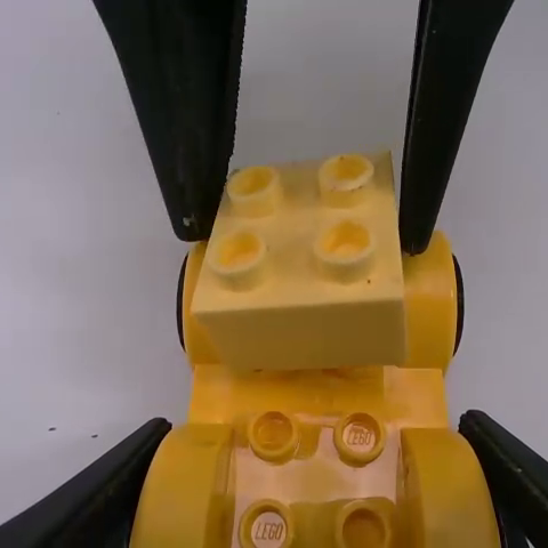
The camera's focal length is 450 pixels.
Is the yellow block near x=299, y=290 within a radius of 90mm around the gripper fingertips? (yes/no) Yes
